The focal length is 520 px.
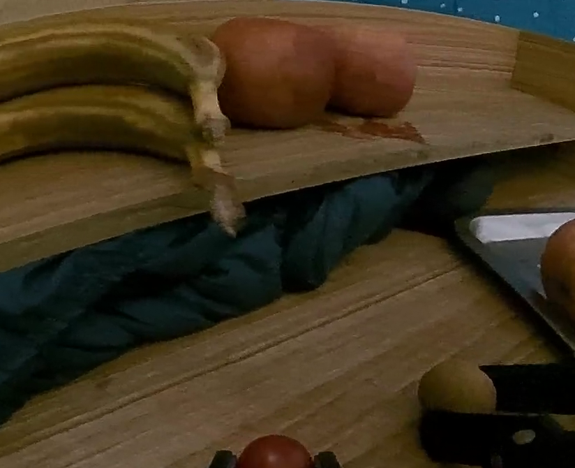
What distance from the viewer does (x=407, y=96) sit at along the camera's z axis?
12.34 inches

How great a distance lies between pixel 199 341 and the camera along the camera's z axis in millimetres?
223

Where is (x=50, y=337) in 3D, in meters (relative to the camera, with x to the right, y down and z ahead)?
(-0.087, 0.035, 0.174)

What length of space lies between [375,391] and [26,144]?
0.190 meters

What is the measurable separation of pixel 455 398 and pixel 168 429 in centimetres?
10.4

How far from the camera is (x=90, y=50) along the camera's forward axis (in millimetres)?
216

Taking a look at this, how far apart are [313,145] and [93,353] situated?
5.66 inches

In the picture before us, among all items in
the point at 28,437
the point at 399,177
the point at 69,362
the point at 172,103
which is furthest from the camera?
the point at 399,177

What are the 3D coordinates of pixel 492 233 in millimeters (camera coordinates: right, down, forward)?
(136, -4, 330)

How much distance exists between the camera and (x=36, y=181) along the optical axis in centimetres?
20.5

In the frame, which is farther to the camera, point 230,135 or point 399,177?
point 399,177

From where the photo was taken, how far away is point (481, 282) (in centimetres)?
28.5

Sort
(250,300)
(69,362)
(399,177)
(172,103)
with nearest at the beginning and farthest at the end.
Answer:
(69,362) < (172,103) < (250,300) < (399,177)

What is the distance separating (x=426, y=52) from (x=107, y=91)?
0.285 meters

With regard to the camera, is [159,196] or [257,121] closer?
[159,196]

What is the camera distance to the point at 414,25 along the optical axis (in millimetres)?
395

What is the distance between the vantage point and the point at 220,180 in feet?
0.614

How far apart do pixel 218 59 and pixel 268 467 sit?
0.168m

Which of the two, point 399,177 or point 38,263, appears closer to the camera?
point 38,263

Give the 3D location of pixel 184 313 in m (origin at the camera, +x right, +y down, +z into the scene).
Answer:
(-0.044, 0.033, 0.220)

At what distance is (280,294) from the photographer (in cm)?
25.9

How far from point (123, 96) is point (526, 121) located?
1.018ft

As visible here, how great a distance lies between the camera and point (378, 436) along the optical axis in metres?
0.180
